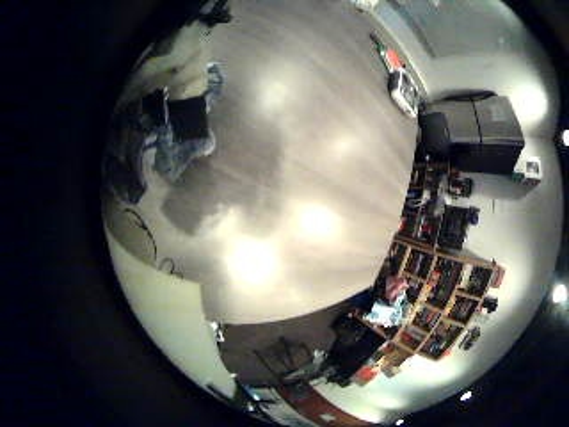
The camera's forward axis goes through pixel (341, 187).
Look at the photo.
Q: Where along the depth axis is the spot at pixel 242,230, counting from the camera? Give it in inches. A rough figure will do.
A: 7
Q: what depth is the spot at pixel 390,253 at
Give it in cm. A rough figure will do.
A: 182
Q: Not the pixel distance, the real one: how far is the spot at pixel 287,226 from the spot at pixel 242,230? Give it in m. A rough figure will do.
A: 0.08
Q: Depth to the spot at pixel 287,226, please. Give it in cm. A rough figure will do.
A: 22
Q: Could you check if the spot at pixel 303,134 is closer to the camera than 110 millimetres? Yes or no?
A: no
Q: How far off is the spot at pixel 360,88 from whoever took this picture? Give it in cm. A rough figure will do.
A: 31
